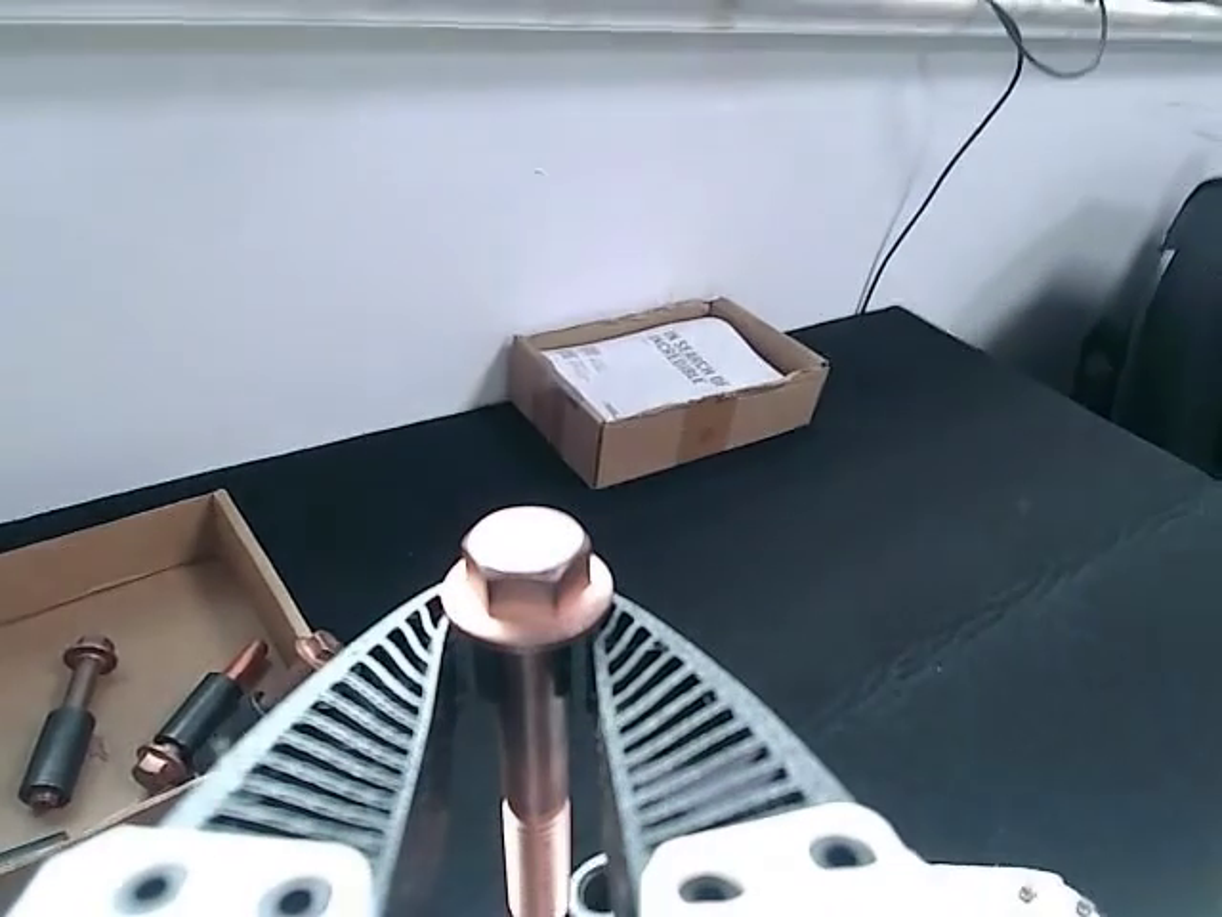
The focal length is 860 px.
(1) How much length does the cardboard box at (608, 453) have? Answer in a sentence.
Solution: The object referred to as the cardboard box at (608, 453) is roughly 0.199m long.
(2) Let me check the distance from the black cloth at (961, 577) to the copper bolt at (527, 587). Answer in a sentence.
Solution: Measured point to point, the black cloth at (961, 577) and the copper bolt at (527, 587) are 0.456m apart.
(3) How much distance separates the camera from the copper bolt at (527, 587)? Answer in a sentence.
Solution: Looking through the camera, the copper bolt at (527, 587) is about 0.102m away.
